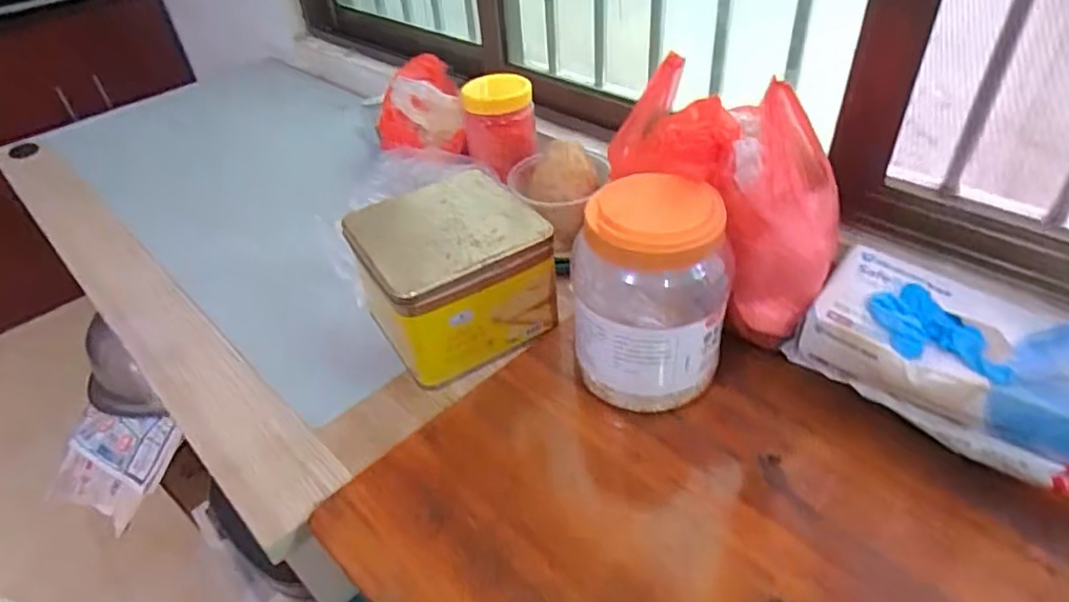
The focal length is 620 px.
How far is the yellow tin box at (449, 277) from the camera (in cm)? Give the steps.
Opposite edges: (364, 302), (553, 234)
True size ≈ 22.1 cm
Size in pixels = √((553 − 364)² + (302 − 234)²) = 201 px
Distance = focal length × true size / size in pixels = 620 × 22.1 / 201 = 68.2 cm
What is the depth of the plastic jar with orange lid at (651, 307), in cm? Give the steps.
Opposite edges: (651, 173), (651, 412)
True size ≈ 21.9 cm
Size in pixels = 412 − 173 = 239 px
Distance = focal length × true size / size in pixels = 620 × 21.9 / 239 = 56.8 cm
